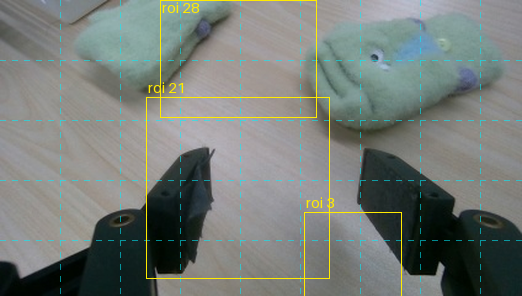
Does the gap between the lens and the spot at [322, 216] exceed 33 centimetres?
No.
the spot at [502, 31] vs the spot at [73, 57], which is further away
The spot at [73, 57] is more distant.
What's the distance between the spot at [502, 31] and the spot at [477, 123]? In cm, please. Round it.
My estimate is 8 centimetres.
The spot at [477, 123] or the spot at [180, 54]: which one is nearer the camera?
That would be the spot at [477, 123].
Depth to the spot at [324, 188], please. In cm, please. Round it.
Its depth is about 14 centimetres.
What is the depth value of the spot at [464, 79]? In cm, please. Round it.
I'd estimate 16 centimetres.
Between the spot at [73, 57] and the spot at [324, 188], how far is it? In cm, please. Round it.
About 22 centimetres, straight-line.
